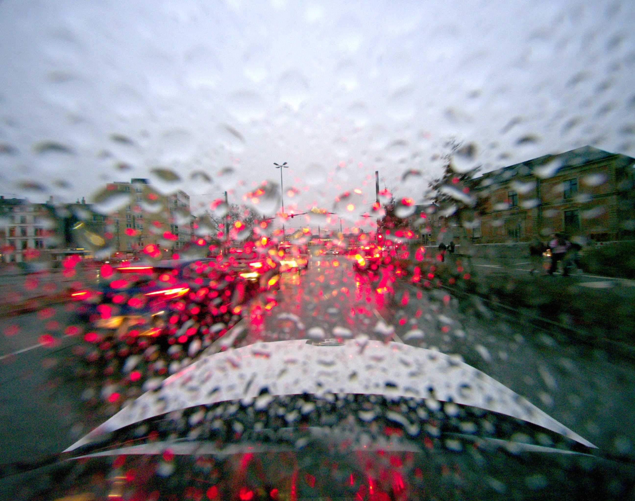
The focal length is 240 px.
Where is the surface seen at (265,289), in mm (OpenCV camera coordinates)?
(-2278, 1599, 9548)

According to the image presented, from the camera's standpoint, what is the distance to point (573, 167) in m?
4.11

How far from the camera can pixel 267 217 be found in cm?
2830

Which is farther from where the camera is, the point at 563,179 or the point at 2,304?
the point at 2,304

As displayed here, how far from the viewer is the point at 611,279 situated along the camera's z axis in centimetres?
387

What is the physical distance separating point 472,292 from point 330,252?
198ft

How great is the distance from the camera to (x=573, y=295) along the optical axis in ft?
16.9

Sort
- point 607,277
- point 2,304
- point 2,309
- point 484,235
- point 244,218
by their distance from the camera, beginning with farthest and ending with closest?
1. point 484,235
2. point 244,218
3. point 2,304
4. point 2,309
5. point 607,277

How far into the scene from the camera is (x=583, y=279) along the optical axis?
406 centimetres

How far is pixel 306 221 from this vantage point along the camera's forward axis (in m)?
28.9

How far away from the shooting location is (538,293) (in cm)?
530

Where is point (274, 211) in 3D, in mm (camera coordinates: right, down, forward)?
(-5606, -4454, 28320)

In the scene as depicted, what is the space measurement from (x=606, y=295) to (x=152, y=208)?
87.6 metres

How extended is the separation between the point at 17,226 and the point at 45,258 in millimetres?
10794

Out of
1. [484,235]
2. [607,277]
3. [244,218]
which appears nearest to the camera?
[607,277]

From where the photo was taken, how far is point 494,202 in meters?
38.9

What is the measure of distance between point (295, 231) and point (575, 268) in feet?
85.3

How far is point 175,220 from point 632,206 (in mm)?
89400

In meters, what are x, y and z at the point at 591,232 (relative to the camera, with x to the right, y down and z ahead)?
(4.59, -0.27, 4.04)

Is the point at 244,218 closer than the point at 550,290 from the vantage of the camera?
No

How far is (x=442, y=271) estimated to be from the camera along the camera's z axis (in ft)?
38.1

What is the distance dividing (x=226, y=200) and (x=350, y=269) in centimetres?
1352

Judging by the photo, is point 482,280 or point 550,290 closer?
point 550,290
